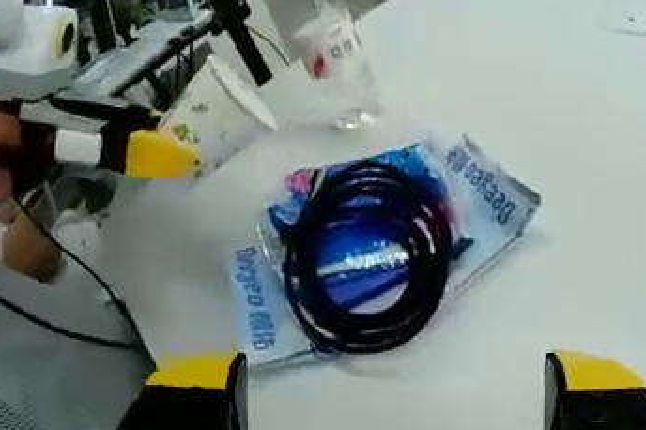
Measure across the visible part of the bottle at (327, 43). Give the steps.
Physical size ≈ 5.6 cm
Edges: (300, 54), (356, 32)
Apparent size = √((356 − 300)² + (54 − 32)²) = 60 px
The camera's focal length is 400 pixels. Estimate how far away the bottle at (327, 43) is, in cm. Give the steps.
Distance = focal length × physical size ÷ apparent size = 400 × 5.6 ÷ 60 = 37.3 cm
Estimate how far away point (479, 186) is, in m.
0.265
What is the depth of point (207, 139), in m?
0.242
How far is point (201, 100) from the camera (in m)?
0.235
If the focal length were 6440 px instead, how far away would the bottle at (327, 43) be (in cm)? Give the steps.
Distance = focal length × physical size ÷ apparent size = 6440 × 5.6 ÷ 60 = 601.1 cm
